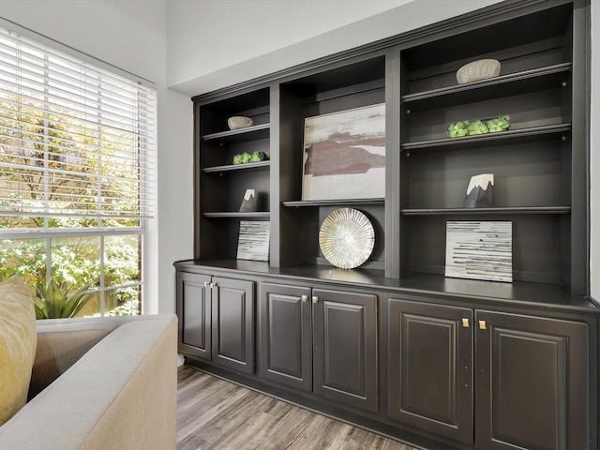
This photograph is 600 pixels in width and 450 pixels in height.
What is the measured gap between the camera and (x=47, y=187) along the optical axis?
206 cm

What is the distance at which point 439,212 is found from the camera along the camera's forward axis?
1943mm

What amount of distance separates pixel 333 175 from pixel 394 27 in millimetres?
1038

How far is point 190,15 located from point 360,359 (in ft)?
9.10

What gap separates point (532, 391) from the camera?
4.98 feet

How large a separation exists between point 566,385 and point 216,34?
2934mm

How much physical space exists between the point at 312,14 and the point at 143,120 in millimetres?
1546

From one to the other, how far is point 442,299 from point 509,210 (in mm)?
592

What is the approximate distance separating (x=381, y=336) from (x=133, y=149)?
2261mm

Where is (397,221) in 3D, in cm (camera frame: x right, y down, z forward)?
(61, -2, 207)

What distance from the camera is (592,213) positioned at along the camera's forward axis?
1555 millimetres

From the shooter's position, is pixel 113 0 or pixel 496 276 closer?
pixel 496 276

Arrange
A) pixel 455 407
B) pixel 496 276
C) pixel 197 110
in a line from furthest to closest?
1. pixel 197 110
2. pixel 496 276
3. pixel 455 407

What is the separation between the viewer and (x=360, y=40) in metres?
2.07

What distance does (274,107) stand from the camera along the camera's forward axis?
8.36 ft

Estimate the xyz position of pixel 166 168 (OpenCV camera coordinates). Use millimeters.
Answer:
(-1118, -475, 2809)

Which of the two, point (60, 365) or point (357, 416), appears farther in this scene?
point (357, 416)

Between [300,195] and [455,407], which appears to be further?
[300,195]

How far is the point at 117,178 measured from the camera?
95.8 inches

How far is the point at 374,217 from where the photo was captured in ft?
8.11

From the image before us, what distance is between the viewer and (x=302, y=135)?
9.08 ft

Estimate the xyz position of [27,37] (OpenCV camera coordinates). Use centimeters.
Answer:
(-159, -109, 196)

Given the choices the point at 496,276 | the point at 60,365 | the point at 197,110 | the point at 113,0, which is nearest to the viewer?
the point at 60,365
